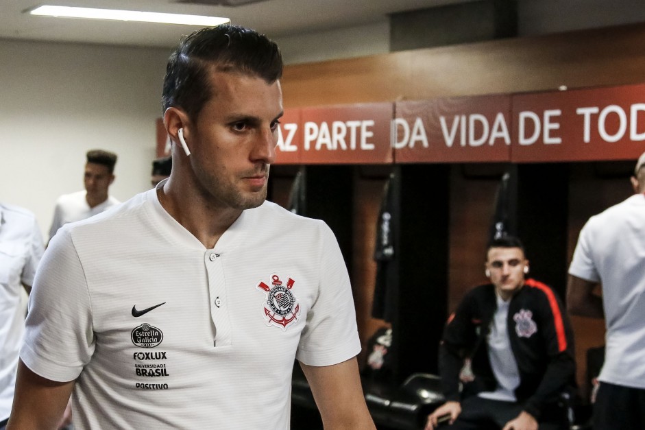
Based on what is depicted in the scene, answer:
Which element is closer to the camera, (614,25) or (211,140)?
(211,140)

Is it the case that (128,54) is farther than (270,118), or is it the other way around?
(128,54)

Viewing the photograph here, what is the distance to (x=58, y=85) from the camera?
24.2ft

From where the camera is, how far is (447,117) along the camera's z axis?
4.81 metres

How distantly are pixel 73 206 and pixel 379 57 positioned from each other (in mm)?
2171

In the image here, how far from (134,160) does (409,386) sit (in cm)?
393

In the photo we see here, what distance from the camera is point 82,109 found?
7.51m

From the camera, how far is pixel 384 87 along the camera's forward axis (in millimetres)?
5465

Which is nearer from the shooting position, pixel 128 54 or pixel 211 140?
pixel 211 140

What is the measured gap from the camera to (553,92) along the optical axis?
169 inches

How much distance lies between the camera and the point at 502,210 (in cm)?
454

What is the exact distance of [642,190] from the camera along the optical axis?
3.08m

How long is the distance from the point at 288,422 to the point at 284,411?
0.12 ft

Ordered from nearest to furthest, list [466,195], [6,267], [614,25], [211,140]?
1. [211,140]
2. [6,267]
3. [614,25]
4. [466,195]

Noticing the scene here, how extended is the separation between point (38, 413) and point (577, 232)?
398 centimetres

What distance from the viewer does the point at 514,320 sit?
404 cm

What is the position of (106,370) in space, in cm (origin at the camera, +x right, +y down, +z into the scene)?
(-28, 21, 114)

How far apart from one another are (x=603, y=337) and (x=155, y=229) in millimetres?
3984

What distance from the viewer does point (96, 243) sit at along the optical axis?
1144mm

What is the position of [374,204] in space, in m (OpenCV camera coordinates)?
(0.36, -0.07, 6.02)

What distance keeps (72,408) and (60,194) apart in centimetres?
659

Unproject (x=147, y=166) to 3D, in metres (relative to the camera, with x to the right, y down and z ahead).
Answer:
(-1.59, -0.43, 7.84)

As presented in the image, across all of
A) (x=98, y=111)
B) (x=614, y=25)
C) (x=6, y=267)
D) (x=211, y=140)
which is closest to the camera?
(x=211, y=140)
